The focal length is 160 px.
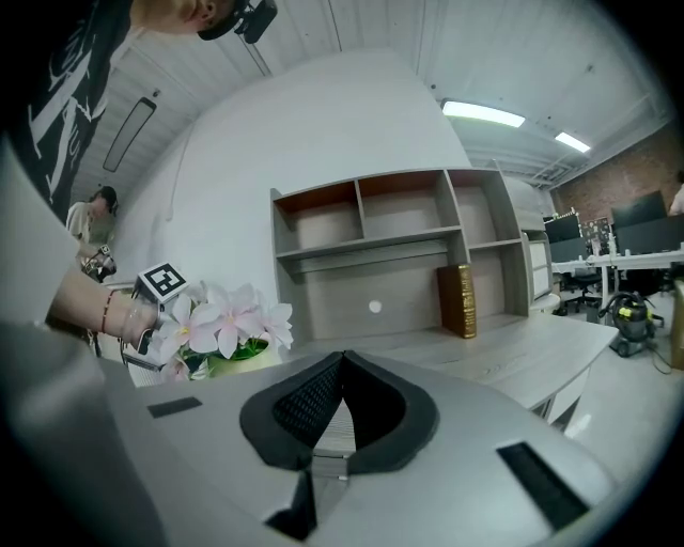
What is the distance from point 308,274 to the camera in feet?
2.225

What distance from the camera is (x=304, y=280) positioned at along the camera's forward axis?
67.7cm

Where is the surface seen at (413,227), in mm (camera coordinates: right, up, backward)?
(281, 183, -605)

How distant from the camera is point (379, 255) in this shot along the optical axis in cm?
62.4

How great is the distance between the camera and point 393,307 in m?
0.628

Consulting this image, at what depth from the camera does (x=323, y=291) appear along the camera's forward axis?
2.203 feet

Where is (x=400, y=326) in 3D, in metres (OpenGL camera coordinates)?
(0.236, -0.223, -0.628)

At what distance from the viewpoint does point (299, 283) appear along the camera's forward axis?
0.668 meters

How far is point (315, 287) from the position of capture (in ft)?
2.214

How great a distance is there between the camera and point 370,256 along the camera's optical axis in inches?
24.77

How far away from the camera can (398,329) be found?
0.636 meters
